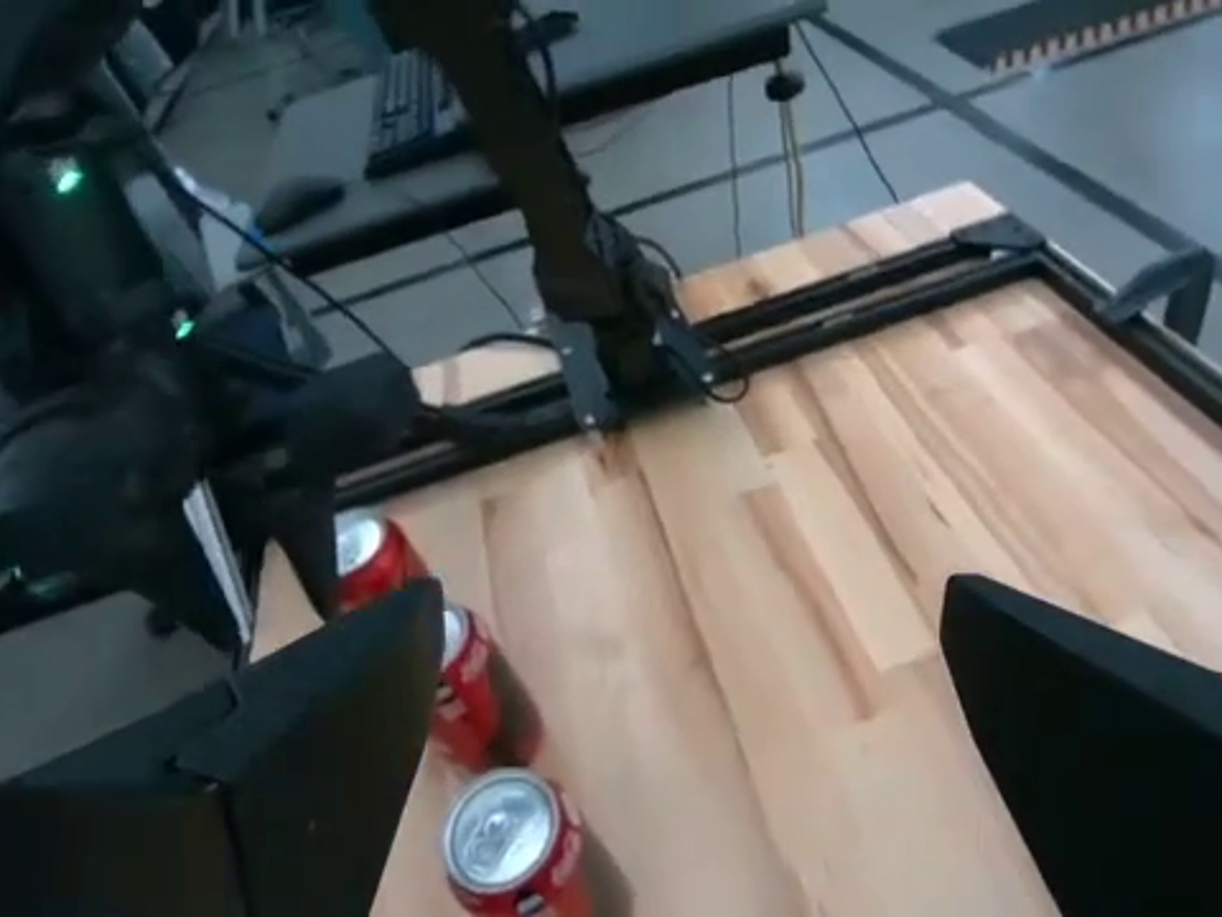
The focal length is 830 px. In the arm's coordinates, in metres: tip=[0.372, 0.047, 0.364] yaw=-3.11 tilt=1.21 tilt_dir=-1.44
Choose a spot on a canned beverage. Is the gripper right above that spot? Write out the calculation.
Canned beverage: at (533, 867)
Where the gripper would land: below the image
Offset right in the image ≈ -0.117 m
Offset up in the image ≈ 0.077 m
Image right, in the arm's axes = (cos(yaw), sin(yaw)) = (cos(-3.11), sin(-3.11)) = (-1.000, -0.032)
Image up, in the arm's axes = (-sin(yaw), cos(yaw)) = (0.032, -1.000)
Move = offset right · image right + offset up · image up = -0.117 · (-1.000, -0.032) + 0.077 · (0.032, -1.000) = (0.119, -0.073) m
Goal = tip + move = (0.372, 0.047) + (0.119, -0.073) = (0.491, -0.026) m
Distance to move = √(0.119² + (-0.073)²) = 0.140 m
Lined up (within 0.02 m)? 0.140 ≥ 0.02, so no
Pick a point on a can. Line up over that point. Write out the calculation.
Can: at (380, 561)
Where the gripper would land: below the image
Offset right in the image ≈ -0.232 m
Offset up in the image ≈ 0.271 m
Image right, in the arm's axes = (cos(yaw), sin(yaw)) = (cos(-3.11), sin(-3.11)) = (-1.000, -0.032)
Image up, in the arm's axes = (-sin(yaw), cos(yaw)) = (0.032, -1.000)
Move = offset right · image right + offset up · image up = -0.232 · (-1.000, -0.032) + 0.271 · (0.032, -1.000) = (0.241, -0.264) m
Goal = tip + move = (0.372, 0.047) + (0.241, -0.264) = (0.613, -0.217) m
Distance to move = √(0.241² + (-0.264)²) = 0.357 m
Already lined up (within 0.02 m)? 0.357 ≥ 0.02, so no
